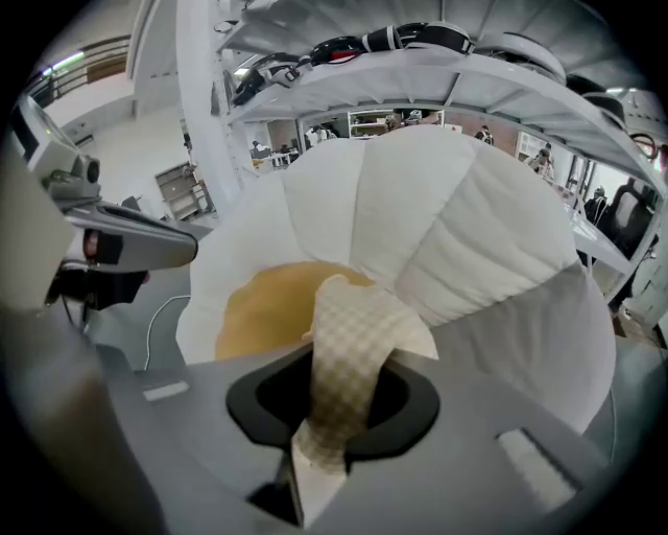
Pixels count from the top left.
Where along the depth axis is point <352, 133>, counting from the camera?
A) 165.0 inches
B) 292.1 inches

A)

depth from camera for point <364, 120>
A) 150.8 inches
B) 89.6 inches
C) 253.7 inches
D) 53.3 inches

A)

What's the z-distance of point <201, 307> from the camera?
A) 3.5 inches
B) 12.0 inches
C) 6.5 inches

B)

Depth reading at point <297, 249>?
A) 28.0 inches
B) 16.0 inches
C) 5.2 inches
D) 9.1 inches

B)

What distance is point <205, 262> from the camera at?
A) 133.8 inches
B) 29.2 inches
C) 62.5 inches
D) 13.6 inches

D)

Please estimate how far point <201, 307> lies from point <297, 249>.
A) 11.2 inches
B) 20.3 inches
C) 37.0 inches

A)

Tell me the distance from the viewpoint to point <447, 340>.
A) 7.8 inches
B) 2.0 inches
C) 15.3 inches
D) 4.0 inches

A)

